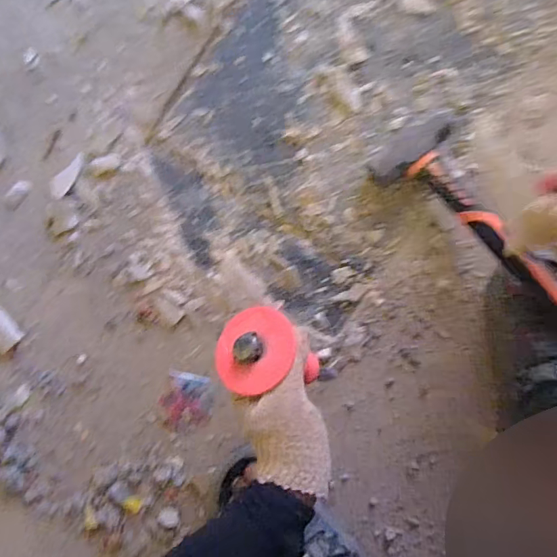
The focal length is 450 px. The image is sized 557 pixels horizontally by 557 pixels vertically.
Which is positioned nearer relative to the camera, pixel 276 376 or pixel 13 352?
pixel 276 376

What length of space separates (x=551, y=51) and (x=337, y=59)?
24.8cm

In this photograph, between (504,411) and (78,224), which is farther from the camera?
(504,411)

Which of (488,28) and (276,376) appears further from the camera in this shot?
(488,28)

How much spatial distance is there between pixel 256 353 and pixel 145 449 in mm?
266

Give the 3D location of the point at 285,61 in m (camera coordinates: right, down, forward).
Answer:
(0.006, -0.263, 0.537)

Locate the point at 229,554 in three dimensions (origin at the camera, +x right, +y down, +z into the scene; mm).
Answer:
(-42, 221, 363)

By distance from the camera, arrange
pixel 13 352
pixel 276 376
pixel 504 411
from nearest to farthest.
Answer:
pixel 276 376 < pixel 13 352 < pixel 504 411

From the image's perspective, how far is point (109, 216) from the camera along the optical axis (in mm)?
522

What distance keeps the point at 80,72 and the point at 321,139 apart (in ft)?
0.986

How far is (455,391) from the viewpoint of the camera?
57.5 cm

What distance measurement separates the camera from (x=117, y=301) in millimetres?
532

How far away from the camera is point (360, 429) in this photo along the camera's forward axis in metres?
0.567

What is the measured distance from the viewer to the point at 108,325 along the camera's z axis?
0.531 metres

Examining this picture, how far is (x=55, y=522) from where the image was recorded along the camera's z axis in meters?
0.546

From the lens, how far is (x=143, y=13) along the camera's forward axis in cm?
50.6

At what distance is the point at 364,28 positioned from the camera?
1.760 feet

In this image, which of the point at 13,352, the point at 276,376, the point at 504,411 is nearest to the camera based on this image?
the point at 276,376

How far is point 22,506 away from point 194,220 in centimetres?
41.4

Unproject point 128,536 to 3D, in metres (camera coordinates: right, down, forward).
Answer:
(-0.190, 0.320, 0.550)

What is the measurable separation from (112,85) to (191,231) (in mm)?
199

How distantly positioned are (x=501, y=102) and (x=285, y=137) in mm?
257

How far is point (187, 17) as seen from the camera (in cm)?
51.2
